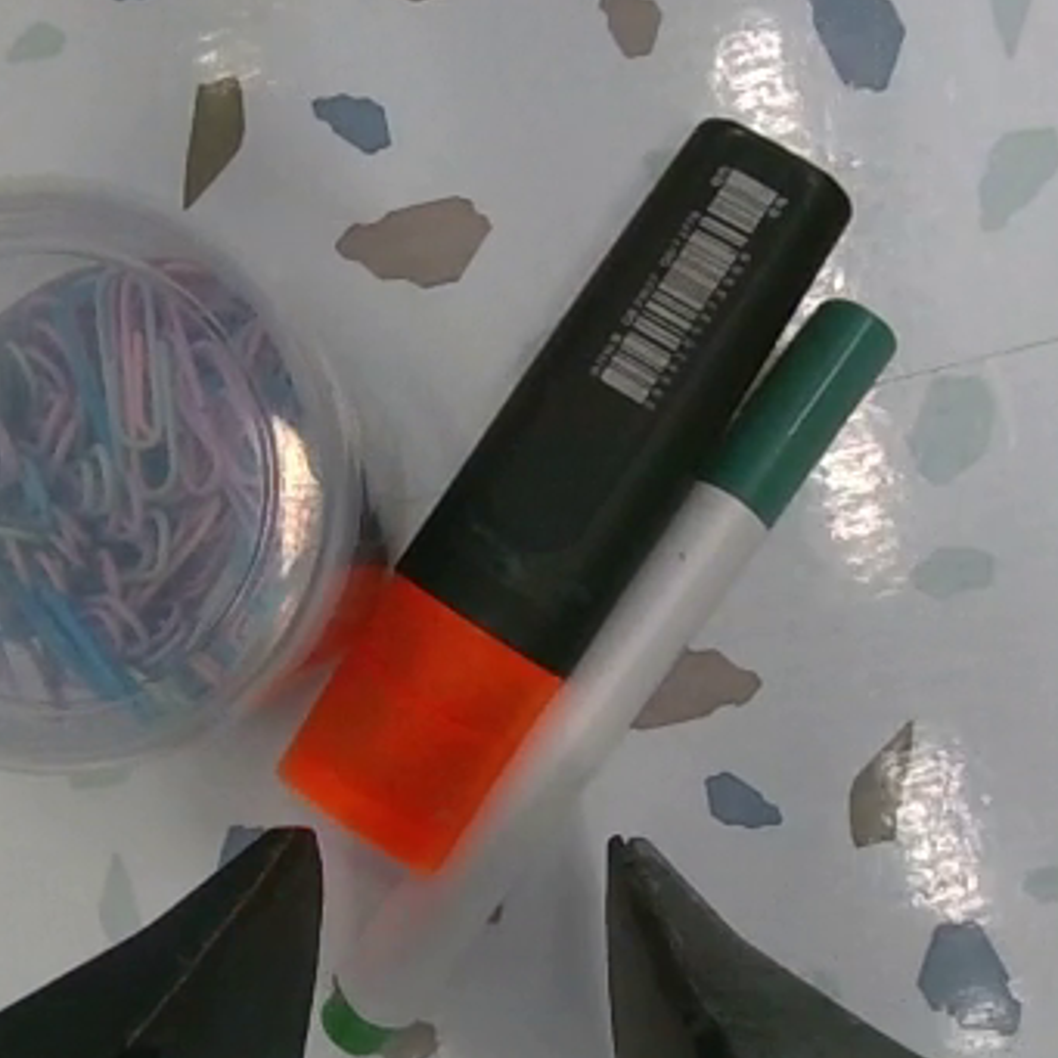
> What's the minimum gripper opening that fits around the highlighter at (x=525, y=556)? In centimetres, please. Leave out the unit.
2.6
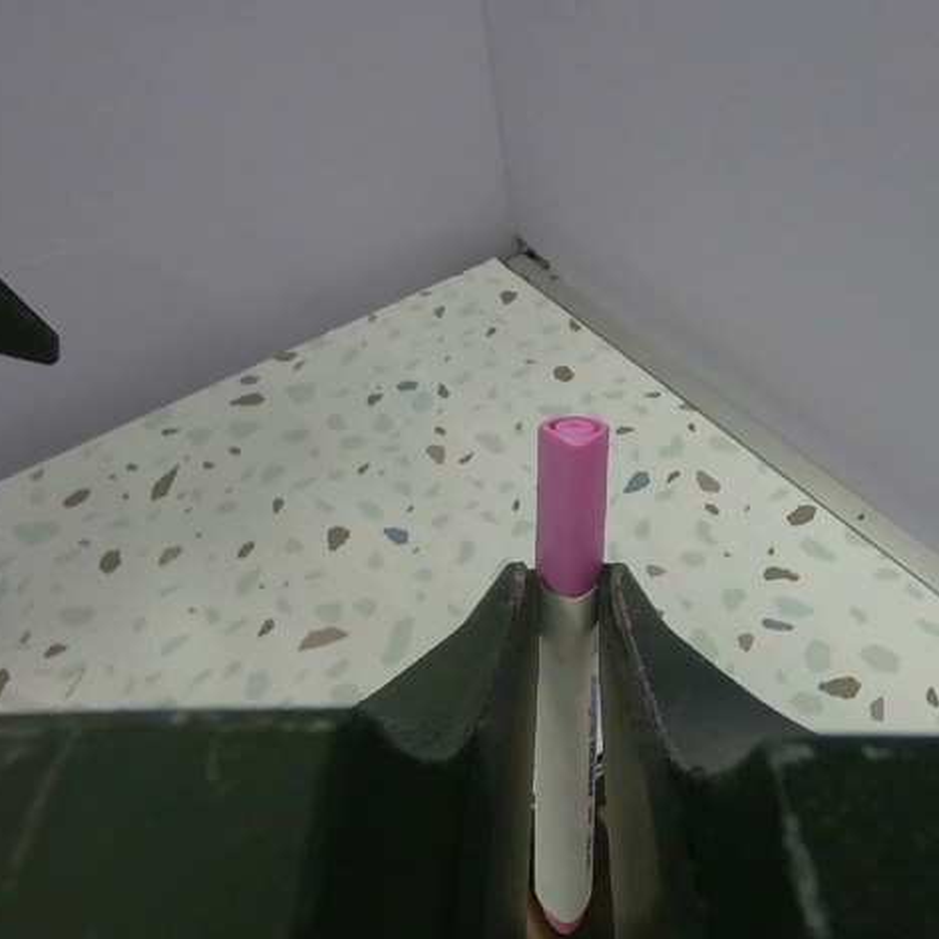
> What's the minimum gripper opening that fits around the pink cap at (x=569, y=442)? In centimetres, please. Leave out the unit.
1.2
